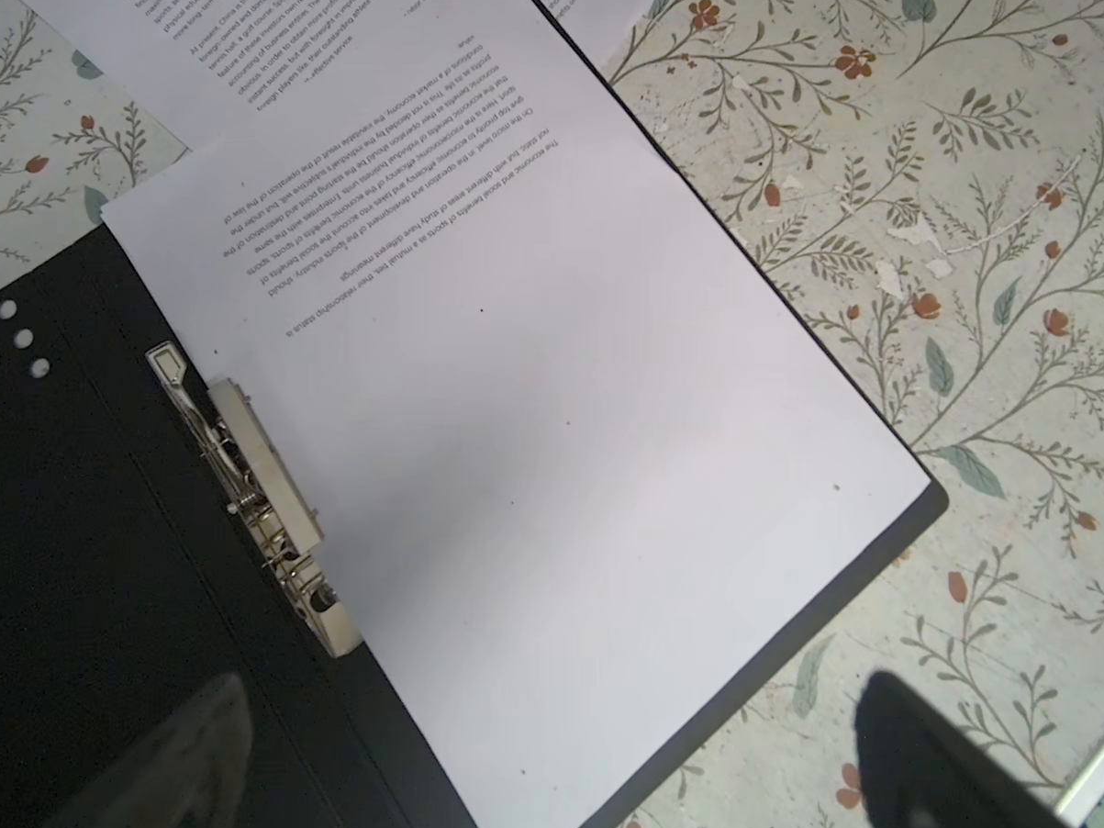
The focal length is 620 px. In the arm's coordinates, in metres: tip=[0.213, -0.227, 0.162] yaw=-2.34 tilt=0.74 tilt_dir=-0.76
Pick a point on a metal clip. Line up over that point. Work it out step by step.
Metal clip: pixel (258, 492)
Where the gripper would land: (544, 610)
Gap right in the image ≈ -0.110 m
Gap up in the image ≈ 0.041 m
Image right, in the arm's axes = (cos(yaw), sin(yaw)) = (cos(-2.34), sin(-2.34)) = (-0.696, -0.718)
Image up, in the arm's axes = (-sin(yaw), cos(yaw)) = (0.718, -0.696)
Move = gap right * image right + gap up * image up = -0.110 * (-0.696, -0.718) + 0.041 * (0.718, -0.696) = (0.106, 0.050) m
Goal = tip + move = (0.213, -0.227) + (0.106, 0.050) = (0.319, -0.177) m
Length of the move = sqrt(0.106^2 + 0.050^2) = 0.117 m
Already lined up (within 0.02 m)? 0.117 >= 0.02, so no
